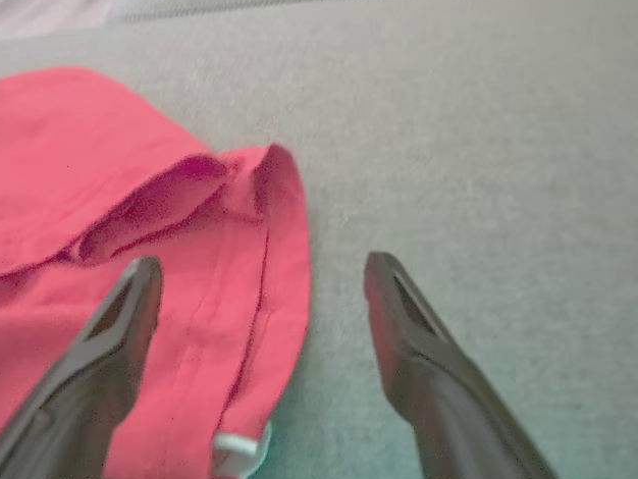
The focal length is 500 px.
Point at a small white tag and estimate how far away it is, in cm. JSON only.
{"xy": [240, 447], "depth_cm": 12.5}
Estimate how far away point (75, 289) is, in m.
0.167
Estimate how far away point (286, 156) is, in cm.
18.9
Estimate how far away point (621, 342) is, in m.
0.145
